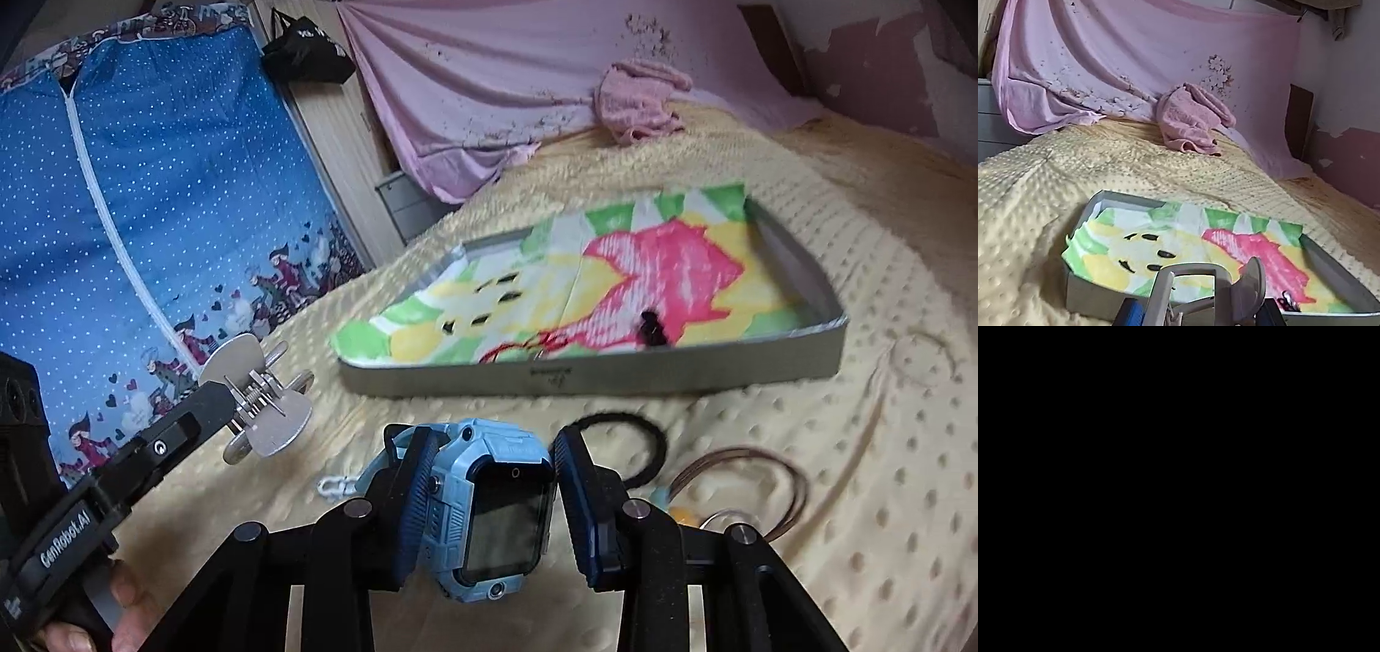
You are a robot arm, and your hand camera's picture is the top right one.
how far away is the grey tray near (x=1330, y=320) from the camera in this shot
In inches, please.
9.7 inches

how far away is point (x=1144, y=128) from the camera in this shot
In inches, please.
51.6 inches

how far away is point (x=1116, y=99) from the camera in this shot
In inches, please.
53.2 inches

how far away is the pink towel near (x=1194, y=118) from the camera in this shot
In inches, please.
50.5 inches

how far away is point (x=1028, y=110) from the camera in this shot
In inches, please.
47.1 inches

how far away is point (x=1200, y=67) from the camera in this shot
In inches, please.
66.6 inches

